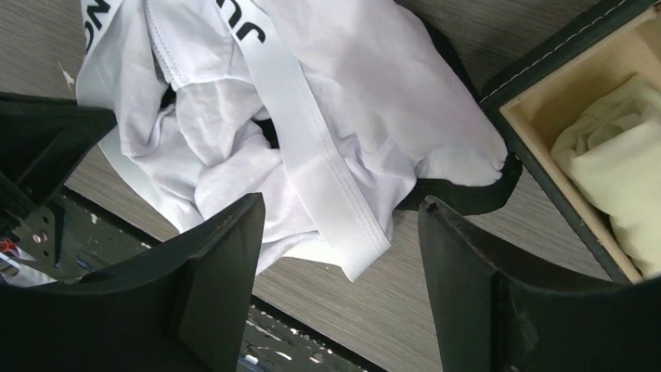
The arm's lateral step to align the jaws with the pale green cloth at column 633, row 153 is 0.105 m to the right.
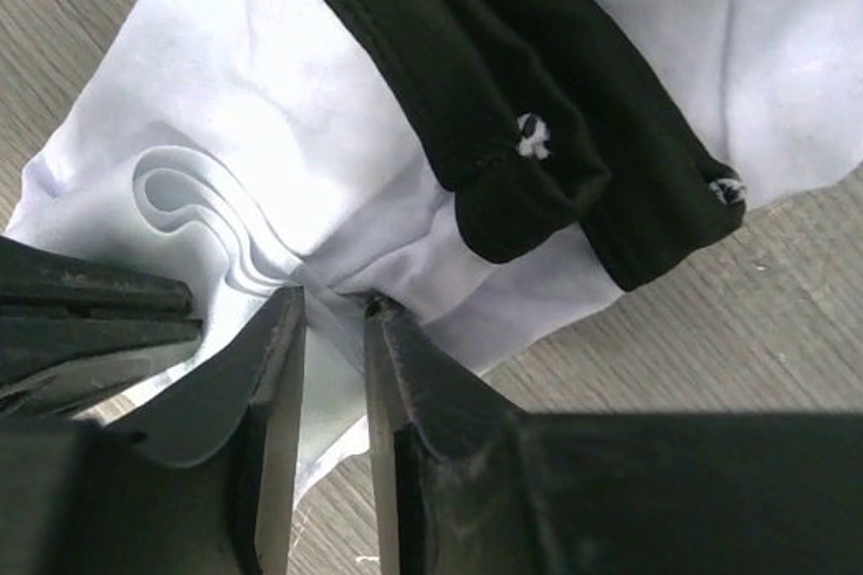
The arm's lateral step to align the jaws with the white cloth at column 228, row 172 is 0.019 m to the left.
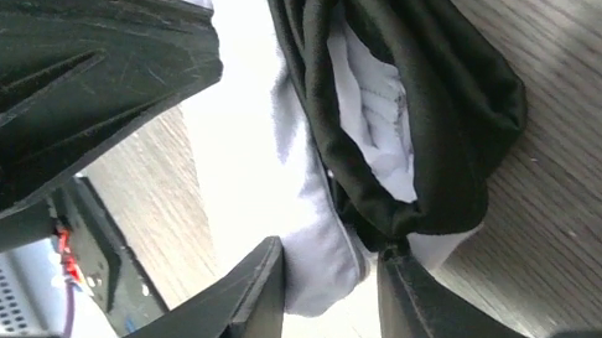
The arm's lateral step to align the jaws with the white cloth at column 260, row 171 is 0.018 m to the left.
